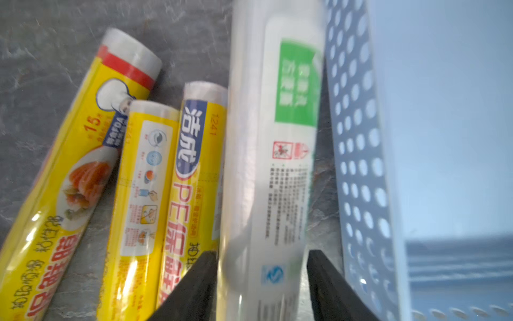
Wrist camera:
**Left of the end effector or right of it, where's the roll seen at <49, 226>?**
Left, as far as I can tell.

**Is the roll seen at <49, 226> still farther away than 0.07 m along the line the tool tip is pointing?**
no

